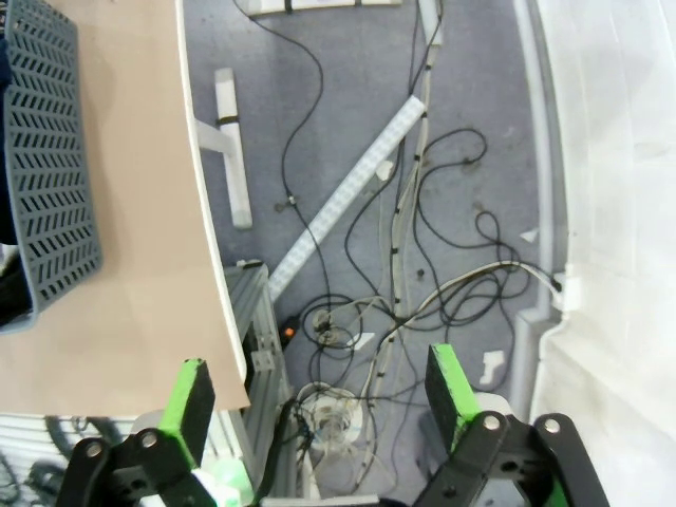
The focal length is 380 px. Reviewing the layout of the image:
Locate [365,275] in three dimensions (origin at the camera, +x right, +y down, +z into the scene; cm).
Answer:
(9.4, 4.0, 128.1)

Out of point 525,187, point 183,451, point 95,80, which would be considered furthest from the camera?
point 525,187

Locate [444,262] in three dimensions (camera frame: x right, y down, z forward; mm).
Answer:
(364, -2, 1284)

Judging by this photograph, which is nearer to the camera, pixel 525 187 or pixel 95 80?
pixel 95 80

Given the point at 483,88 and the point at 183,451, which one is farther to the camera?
the point at 483,88

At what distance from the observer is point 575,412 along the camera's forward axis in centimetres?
105.0

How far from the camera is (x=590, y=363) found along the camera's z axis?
1.008 meters

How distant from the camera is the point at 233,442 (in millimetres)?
554

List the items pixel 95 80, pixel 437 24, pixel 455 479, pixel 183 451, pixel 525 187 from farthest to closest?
1. pixel 525 187
2. pixel 437 24
3. pixel 95 80
4. pixel 183 451
5. pixel 455 479

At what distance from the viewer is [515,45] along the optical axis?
3.689ft

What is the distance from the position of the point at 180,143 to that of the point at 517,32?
52.66 inches

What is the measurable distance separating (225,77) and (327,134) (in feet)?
1.263

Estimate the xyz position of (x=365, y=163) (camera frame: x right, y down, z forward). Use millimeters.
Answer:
(90, -319, 1198)

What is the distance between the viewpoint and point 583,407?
1011 millimetres

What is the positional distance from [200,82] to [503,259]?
1.205 m

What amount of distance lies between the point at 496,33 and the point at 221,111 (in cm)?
99.2

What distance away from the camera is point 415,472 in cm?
147.7

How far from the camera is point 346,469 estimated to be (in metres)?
1.449

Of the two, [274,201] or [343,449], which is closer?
[274,201]

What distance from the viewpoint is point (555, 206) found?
48.41 inches

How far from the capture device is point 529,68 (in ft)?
3.740

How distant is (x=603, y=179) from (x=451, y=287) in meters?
0.640

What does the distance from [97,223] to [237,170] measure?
2.836 feet
